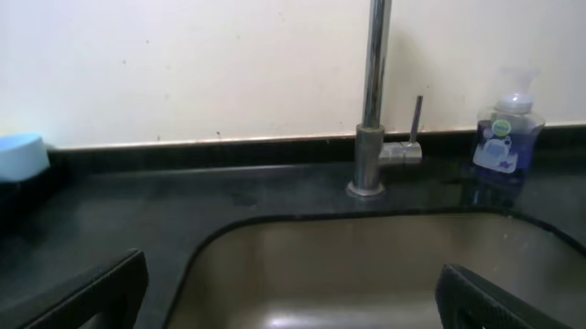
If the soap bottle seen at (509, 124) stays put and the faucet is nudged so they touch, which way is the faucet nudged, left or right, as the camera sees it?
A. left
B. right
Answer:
B
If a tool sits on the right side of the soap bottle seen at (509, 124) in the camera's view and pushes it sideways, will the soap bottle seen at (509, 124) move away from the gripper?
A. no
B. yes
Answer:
A
